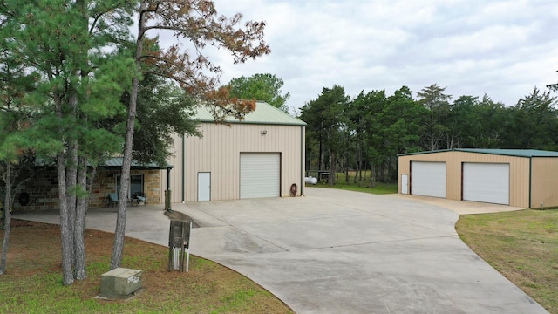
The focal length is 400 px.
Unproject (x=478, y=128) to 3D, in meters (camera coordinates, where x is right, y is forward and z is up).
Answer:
(22.40, 44.53, 3.19)

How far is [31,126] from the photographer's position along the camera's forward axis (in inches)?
270

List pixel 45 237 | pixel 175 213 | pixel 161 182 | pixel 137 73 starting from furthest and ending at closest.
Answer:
pixel 161 182
pixel 175 213
pixel 45 237
pixel 137 73

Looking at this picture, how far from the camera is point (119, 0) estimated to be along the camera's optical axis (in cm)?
691

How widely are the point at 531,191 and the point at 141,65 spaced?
1932 cm

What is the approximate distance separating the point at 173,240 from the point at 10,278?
298 centimetres

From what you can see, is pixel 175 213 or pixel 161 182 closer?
pixel 175 213

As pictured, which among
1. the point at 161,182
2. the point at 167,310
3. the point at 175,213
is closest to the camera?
the point at 167,310

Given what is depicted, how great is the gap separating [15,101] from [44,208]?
11.9 metres

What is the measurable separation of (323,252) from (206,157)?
1171 centimetres

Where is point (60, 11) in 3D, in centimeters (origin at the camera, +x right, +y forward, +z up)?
(-352, 638, 234)

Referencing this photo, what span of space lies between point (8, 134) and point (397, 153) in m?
34.7

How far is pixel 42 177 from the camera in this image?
662 inches

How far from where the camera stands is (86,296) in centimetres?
646

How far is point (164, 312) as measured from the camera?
5770 mm

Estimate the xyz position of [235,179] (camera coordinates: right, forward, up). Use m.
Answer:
(-2.33, 21.38, -1.20)

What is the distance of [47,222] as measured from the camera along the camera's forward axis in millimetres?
13625

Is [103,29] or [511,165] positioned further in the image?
[511,165]

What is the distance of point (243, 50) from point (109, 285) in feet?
16.1

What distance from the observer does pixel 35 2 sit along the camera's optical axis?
672 cm

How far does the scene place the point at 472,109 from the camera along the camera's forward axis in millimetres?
47344

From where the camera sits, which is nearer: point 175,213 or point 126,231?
point 126,231

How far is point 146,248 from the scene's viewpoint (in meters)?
10.1
